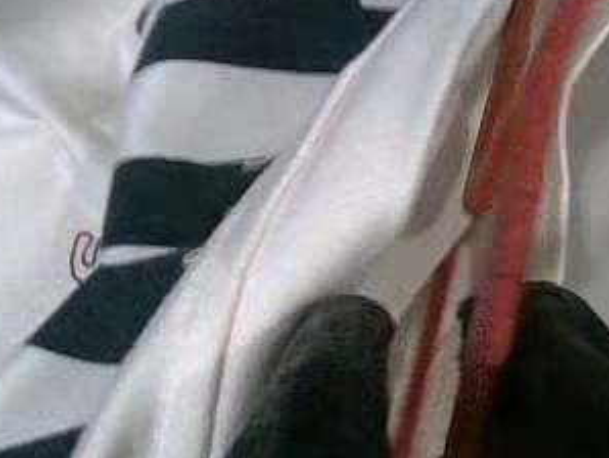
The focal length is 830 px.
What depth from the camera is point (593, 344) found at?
3.01 inches

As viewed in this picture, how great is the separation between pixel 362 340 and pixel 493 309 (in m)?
0.014

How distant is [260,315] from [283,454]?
29 millimetres

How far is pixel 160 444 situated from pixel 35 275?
0.375ft

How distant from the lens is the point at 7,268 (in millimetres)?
195

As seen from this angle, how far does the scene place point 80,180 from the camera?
200 millimetres

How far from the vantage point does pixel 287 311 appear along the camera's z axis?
93 millimetres

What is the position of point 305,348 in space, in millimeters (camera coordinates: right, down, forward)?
(0, 11, 78)

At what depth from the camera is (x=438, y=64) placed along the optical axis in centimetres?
10.7

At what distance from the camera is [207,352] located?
0.094m

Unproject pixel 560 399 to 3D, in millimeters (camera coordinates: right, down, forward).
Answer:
(23, 15, 70)

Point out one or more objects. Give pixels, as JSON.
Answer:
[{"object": "red wire", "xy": [544, 105]}]

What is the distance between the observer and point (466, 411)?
0.259ft

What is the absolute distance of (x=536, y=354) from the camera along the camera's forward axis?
2.99 inches

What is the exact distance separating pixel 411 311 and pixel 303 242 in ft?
0.054
